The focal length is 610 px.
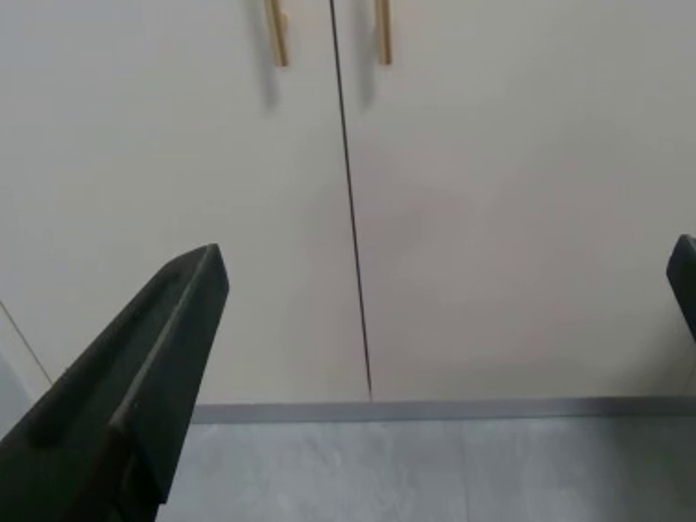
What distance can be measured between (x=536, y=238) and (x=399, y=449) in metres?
0.42

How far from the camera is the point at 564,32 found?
475mm

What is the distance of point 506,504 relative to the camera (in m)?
0.79

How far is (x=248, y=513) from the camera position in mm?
817

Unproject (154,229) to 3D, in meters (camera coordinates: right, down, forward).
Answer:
(-0.192, -0.031, 0.621)

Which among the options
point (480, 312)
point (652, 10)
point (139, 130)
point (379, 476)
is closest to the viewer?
point (652, 10)

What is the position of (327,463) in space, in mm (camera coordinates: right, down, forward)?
(-27, 296, 865)

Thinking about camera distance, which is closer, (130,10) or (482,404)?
(130,10)

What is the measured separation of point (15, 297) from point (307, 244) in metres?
0.33

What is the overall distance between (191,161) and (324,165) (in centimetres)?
12.2

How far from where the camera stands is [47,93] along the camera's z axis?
53.2 centimetres

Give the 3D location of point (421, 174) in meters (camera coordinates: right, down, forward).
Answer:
(0.072, -0.083, 0.568)

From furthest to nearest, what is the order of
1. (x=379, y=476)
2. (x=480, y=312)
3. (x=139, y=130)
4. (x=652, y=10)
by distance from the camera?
1. (x=379, y=476)
2. (x=480, y=312)
3. (x=139, y=130)
4. (x=652, y=10)

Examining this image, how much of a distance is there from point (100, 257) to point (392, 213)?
30.7 cm

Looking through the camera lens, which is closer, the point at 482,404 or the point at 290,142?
the point at 290,142

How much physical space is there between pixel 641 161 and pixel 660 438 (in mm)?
496

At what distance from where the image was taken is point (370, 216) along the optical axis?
603mm

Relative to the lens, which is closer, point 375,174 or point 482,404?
point 375,174

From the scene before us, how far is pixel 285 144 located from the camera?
1.823 ft

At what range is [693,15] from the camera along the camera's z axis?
1.502 feet

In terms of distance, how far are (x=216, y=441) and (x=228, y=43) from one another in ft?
2.02

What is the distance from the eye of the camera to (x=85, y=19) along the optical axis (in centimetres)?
49.2

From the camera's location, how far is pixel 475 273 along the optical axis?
644 millimetres
